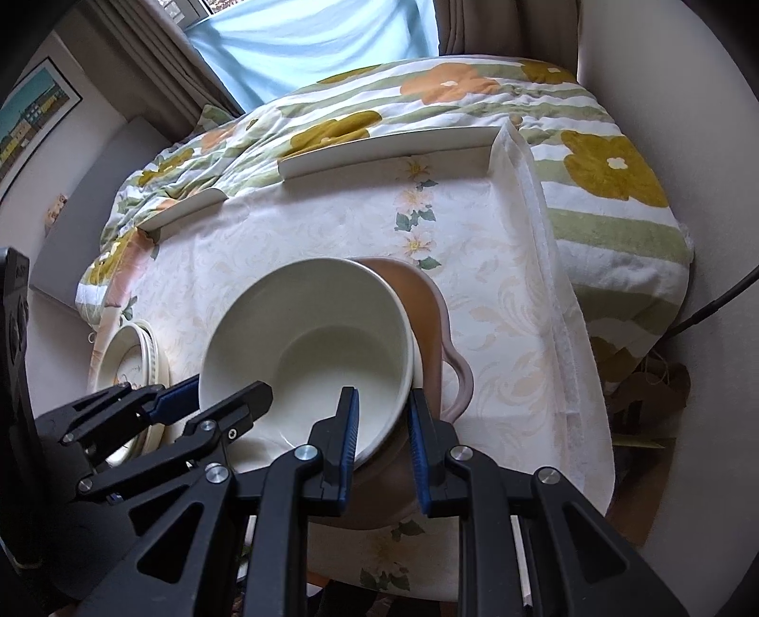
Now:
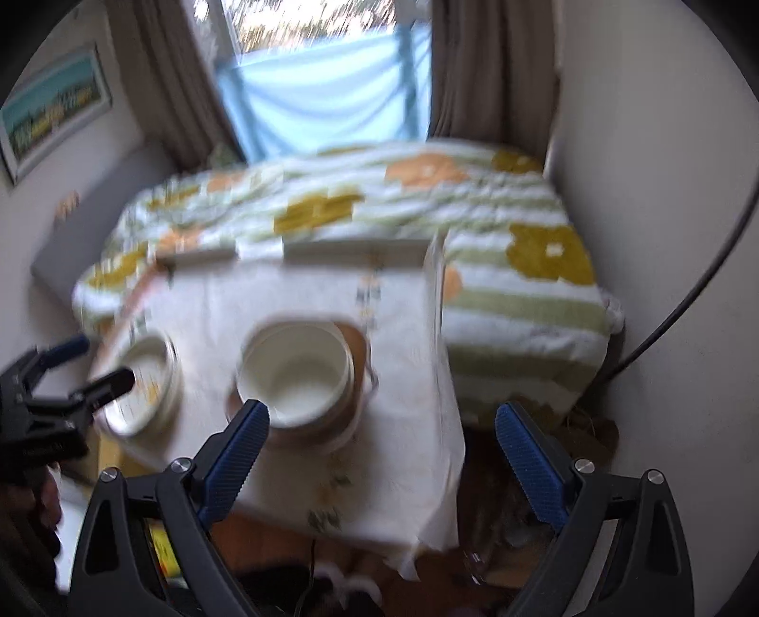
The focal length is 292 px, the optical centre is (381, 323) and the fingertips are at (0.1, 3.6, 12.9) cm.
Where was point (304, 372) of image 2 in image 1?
[329, 355]
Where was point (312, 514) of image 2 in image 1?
[367, 574]
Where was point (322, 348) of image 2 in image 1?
[355, 307]
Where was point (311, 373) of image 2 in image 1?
[342, 355]
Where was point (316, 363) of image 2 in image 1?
[348, 337]
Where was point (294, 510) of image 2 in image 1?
[339, 566]
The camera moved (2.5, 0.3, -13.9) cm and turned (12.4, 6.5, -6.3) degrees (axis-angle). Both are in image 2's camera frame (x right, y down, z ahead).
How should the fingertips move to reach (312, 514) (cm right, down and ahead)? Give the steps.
Same point in image 1: (367, 574)
Lens distortion: too large to triangulate
Depth by eye ≈ 23.9 cm
Right of the camera ≈ -6.8 cm
Down from the camera ≈ 18.9 cm
From the fingertips = (right, down, depth) − fingertips = (-6.8, 18.9, 23.9) − (0.1, 3.6, 12.9) = (-6.9, 15.3, 11.0) cm
Between the fingers? no
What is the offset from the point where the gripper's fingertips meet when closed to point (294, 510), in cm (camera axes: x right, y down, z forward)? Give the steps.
Same point in image 1: (339, 566)
Lens distortion: too large to triangulate
Depth by eye ≈ 24.2 cm
Right of the camera ≈ -8.8 cm
Down from the camera ≈ 18.9 cm
From the fingertips = (right, down, depth) − fingertips = (-8.8, 18.9, 24.2) − (0.1, 3.6, 12.9) = (-8.9, 15.3, 11.3) cm
Between the fingers? no
